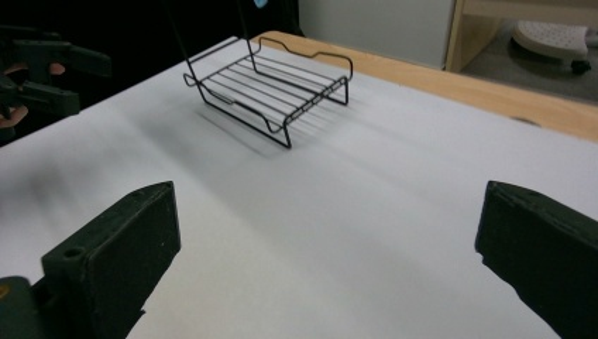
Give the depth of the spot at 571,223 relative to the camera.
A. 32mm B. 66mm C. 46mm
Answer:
B. 66mm
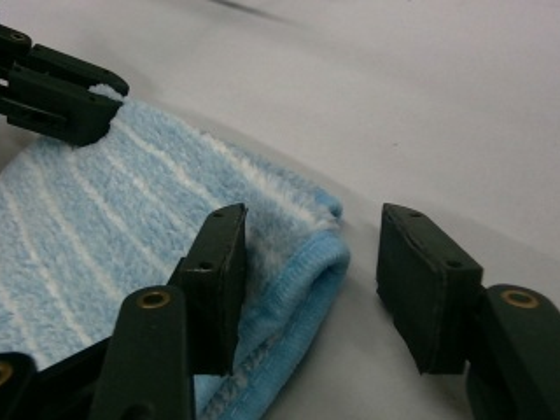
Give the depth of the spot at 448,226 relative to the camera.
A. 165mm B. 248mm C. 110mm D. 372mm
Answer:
C. 110mm
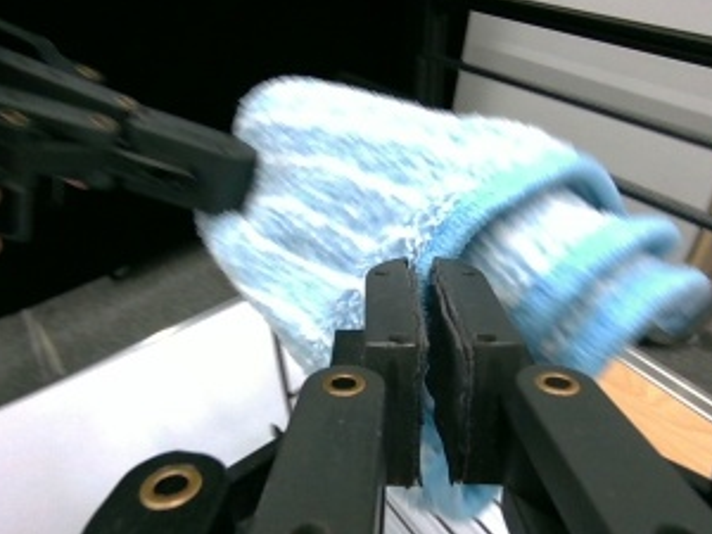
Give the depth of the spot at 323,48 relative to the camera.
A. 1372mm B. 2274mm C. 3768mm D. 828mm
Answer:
A. 1372mm
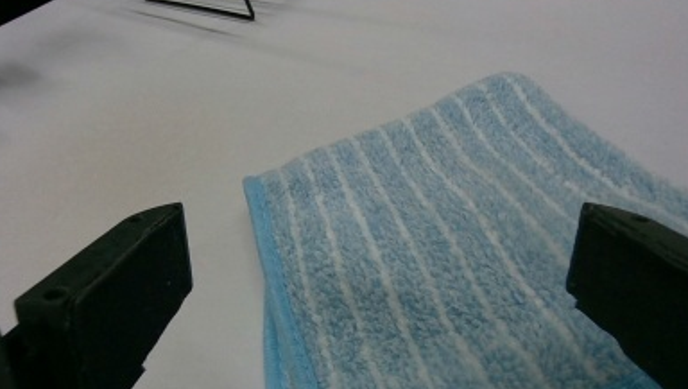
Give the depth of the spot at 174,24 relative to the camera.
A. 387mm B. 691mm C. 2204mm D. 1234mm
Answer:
A. 387mm
